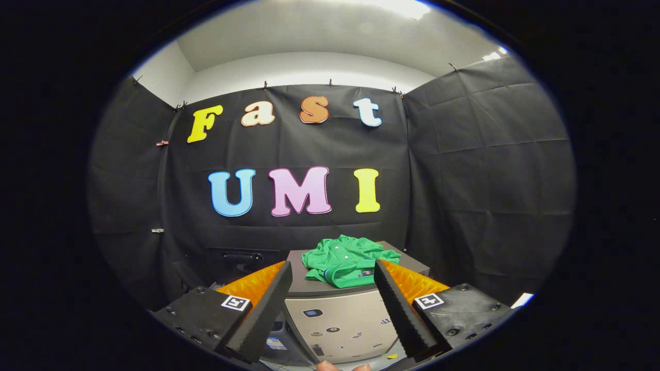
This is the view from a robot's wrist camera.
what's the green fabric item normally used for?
Wearing as clothing

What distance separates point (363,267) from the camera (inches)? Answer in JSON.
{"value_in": 14}

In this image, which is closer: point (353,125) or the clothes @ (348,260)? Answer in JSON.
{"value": "clothes @ (348,260)"}

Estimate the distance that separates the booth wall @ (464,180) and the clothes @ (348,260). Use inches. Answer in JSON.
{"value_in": 29}

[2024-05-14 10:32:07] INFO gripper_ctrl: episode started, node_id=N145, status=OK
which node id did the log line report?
The node id is N145.

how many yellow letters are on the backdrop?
There are two yellow letters.

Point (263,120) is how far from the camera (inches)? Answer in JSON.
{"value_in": 38}

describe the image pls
A fisheye view from a gripper facing a crumpled green garment on a box-like surface, with black curtains and colourful letters spelling "Fast UMI" behind it.

